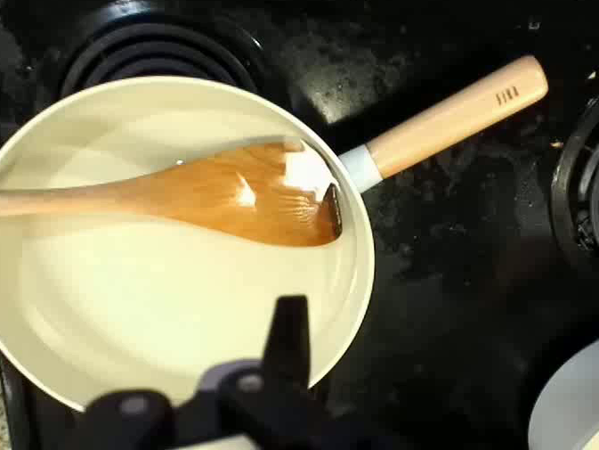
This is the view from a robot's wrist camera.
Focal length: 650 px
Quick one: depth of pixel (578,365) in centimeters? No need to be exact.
59 centimetres
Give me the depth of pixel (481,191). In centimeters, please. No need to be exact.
55 centimetres
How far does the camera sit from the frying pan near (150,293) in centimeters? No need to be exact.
55 centimetres
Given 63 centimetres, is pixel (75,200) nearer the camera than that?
yes
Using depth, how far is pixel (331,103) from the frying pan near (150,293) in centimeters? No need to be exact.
21 centimetres
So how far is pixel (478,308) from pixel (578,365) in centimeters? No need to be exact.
11 centimetres
